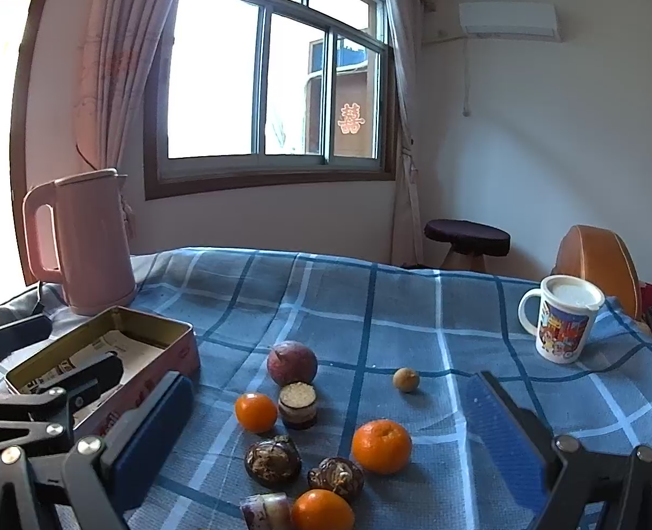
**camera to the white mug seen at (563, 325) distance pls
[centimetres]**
Roughly 33 cm from the viewpoint.

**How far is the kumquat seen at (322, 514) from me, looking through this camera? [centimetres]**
The kumquat seen at (322, 514) sits about 16 cm away.

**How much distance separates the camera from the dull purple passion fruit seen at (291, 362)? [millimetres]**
Roughly 304 mm from the viewpoint.

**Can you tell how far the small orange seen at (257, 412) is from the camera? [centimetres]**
25 cm from the camera.

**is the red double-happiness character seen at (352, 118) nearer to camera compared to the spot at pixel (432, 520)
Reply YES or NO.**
NO.

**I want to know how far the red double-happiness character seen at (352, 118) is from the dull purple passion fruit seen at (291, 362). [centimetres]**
Around 220 cm.

